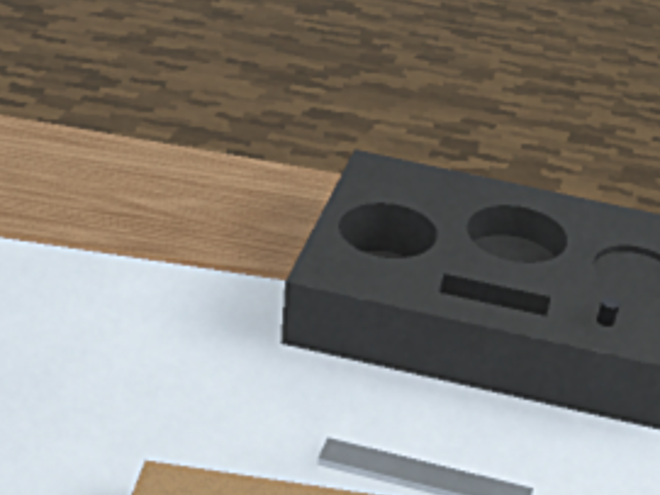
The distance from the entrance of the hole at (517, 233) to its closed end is 0.019 metres.
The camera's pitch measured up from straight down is 56°.
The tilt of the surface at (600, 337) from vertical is 88°.
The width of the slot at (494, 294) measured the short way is 0.016 metres.
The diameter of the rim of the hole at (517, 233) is 0.052 metres.
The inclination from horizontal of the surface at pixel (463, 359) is 90°.
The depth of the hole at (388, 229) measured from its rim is 0.030 metres.
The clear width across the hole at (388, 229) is 0.049 metres.
